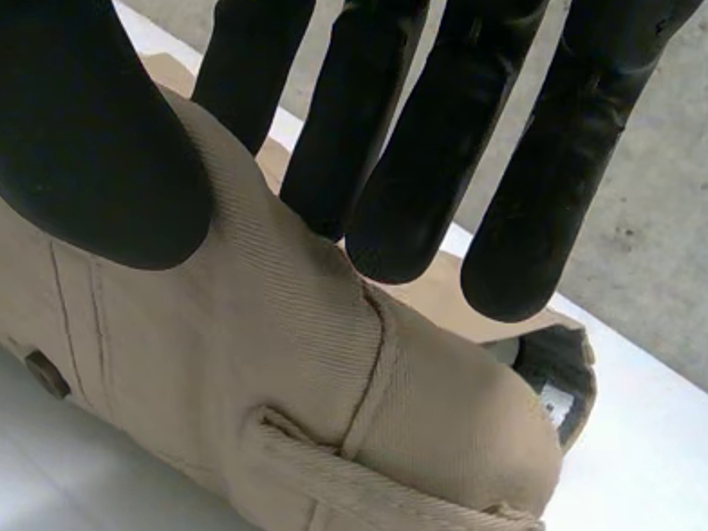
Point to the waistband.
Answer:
[421,416]

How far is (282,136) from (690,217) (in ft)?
1.184

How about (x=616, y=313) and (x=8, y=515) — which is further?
(x=616, y=313)

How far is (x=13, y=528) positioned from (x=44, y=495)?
14 millimetres

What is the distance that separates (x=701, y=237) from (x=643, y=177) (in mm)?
68

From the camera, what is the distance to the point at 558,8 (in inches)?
24.97

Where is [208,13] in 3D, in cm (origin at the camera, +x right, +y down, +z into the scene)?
(-16.0, -27.6, 78.2)

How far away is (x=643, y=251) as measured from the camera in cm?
63.7

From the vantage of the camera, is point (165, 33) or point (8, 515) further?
point (165, 33)

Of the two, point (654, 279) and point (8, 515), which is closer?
point (8, 515)

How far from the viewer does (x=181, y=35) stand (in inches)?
31.46

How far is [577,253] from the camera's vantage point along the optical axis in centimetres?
66.0

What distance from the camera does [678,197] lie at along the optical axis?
2.036 feet

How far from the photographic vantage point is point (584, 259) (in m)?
0.657

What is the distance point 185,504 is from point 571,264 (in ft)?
1.710

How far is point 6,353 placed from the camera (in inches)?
8.96

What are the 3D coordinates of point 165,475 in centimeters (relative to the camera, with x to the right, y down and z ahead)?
(-5.9, 6.6, 21.5)

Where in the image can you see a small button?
(46, 372)

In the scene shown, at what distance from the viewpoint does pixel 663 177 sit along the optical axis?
0.623 meters
